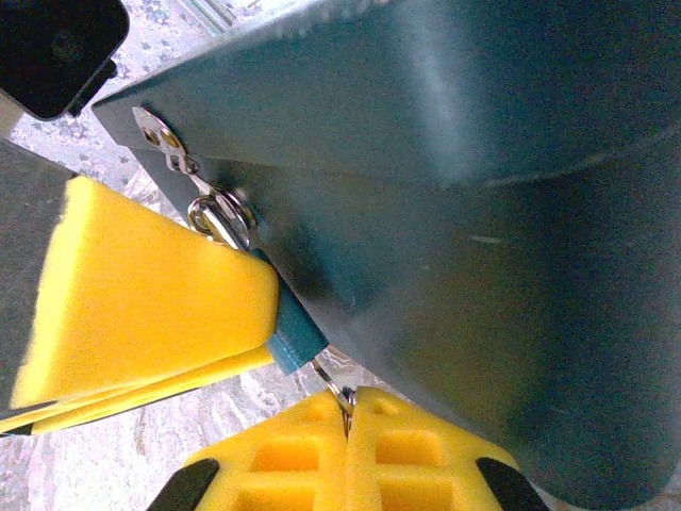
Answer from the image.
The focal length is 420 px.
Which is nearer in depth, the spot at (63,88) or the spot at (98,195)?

The spot at (98,195).

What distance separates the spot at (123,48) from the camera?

Around 638 millimetres.

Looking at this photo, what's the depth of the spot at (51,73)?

Around 115 millimetres.

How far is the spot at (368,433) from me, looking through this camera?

Around 71 millimetres.

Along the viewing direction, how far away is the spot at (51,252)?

Around 61 millimetres.

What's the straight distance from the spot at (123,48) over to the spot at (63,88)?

Around 640 millimetres.

